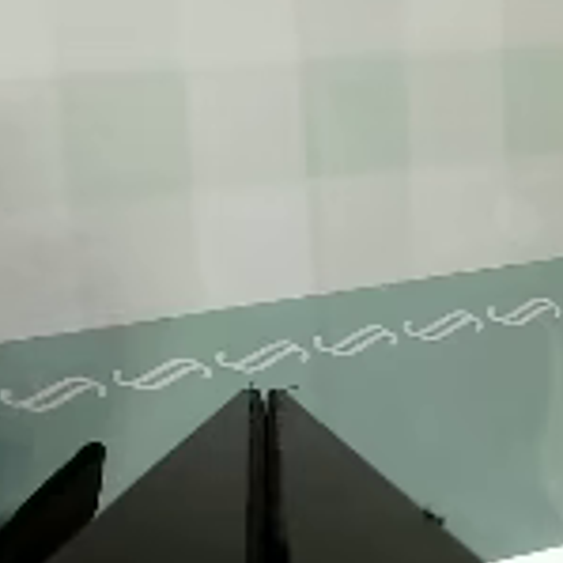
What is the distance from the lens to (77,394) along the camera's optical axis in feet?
0.94

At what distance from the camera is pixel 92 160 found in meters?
0.28

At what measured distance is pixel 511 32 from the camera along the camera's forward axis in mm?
322

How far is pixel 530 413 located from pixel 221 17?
18.7 centimetres

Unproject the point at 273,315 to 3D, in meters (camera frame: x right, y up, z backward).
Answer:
(-0.003, -0.011, -0.306)

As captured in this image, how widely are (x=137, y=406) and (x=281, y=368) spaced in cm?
5.0

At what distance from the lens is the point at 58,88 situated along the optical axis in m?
0.27

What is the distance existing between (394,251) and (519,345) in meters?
0.07

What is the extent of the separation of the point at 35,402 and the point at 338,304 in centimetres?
10.5

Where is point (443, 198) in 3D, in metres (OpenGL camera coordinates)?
(0.058, 0.029, -0.322)

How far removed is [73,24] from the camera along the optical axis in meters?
0.27

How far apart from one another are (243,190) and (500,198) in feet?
0.32

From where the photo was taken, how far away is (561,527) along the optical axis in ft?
1.19

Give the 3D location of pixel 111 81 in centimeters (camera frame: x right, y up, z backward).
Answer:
(-5.2, 6.1, -27.5)

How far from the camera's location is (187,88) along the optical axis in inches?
11.18

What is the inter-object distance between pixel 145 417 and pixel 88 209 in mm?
70

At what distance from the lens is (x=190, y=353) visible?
29.7 cm

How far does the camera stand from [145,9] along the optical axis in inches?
10.86
